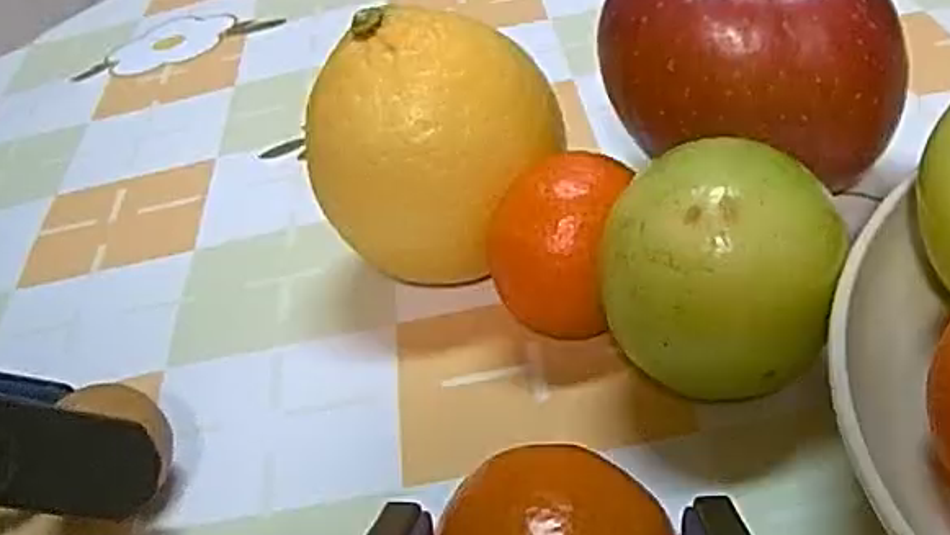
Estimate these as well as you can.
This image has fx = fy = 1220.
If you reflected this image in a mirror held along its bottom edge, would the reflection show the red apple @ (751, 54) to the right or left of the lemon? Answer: right
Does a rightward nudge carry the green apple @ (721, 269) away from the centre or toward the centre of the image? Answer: away from the centre
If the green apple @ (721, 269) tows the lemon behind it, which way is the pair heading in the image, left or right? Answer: right
